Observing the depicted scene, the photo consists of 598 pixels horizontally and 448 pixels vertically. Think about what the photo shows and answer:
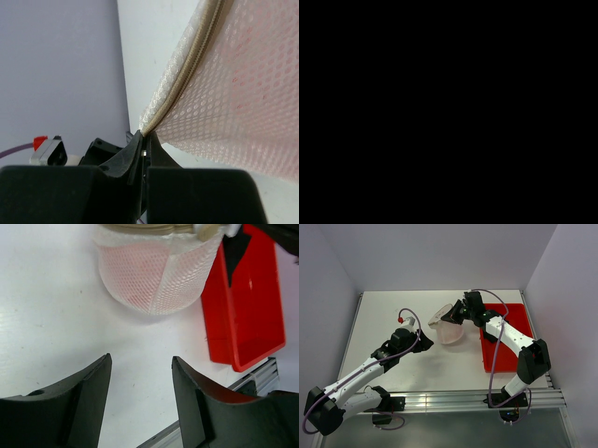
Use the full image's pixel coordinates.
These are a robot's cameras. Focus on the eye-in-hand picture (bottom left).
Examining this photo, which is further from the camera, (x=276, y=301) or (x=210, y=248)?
(x=276, y=301)

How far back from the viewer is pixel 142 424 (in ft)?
1.103

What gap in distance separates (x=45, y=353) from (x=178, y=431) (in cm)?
30.5

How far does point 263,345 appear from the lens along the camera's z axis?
20.61 inches

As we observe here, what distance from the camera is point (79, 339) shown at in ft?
0.904

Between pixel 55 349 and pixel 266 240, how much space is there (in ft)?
2.039

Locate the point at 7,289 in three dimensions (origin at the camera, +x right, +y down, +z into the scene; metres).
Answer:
(-0.178, -0.060, 0.227)

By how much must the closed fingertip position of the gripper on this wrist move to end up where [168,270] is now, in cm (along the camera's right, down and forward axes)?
(2.7, -8.9, 4.6)

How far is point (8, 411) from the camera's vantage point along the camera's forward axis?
0.149 feet

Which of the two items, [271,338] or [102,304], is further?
[271,338]

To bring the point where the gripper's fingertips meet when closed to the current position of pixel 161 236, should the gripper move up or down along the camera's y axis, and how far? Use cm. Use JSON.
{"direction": "up", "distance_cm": 11.4}

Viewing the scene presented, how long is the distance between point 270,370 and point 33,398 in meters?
0.763

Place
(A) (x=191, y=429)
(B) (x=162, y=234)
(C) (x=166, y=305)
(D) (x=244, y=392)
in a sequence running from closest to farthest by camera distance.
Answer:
(A) (x=191, y=429) < (B) (x=162, y=234) < (C) (x=166, y=305) < (D) (x=244, y=392)

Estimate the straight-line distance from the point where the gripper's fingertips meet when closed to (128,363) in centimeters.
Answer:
17.9

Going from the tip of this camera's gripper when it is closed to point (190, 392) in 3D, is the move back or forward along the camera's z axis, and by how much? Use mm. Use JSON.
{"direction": "back", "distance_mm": 62}

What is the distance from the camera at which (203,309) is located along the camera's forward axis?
44.2cm

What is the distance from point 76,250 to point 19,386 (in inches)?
8.20

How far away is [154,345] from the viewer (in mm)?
357

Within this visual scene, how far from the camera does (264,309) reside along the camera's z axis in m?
0.558

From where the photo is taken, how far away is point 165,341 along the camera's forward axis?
373 mm

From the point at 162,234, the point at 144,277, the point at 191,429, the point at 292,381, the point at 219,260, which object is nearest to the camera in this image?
the point at 191,429

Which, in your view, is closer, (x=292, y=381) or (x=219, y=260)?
(x=219, y=260)

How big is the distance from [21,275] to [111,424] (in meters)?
0.257

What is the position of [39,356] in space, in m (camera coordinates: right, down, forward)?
(-0.148, 0.026, 0.245)

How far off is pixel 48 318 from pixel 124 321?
0.117m

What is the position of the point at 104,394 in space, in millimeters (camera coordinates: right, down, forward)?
(-31, 40, 127)

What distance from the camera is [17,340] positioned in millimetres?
231
